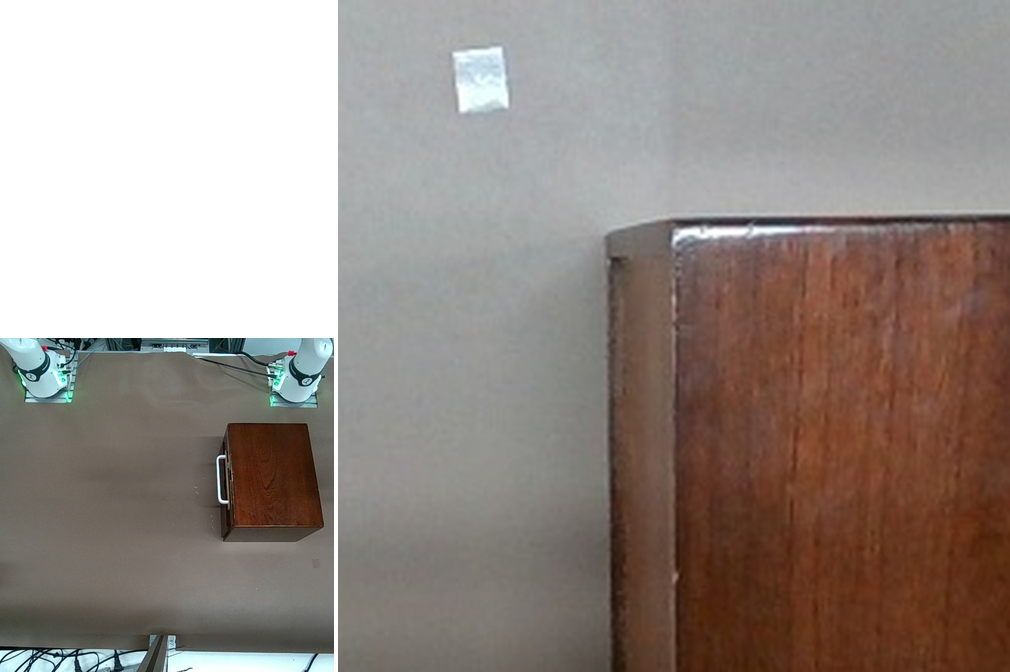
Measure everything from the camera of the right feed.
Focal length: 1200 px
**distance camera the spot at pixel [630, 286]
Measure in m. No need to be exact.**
It's about 0.50 m away.

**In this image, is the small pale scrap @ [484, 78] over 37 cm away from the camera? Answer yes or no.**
Yes.

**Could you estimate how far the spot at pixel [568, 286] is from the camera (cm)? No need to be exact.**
Maybe 59 cm.

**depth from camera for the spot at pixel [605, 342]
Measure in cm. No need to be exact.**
About 59 cm.

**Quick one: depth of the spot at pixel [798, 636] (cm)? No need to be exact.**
The spot at pixel [798, 636] sits about 39 cm away.

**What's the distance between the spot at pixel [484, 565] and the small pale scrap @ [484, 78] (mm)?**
My estimate is 238 mm.

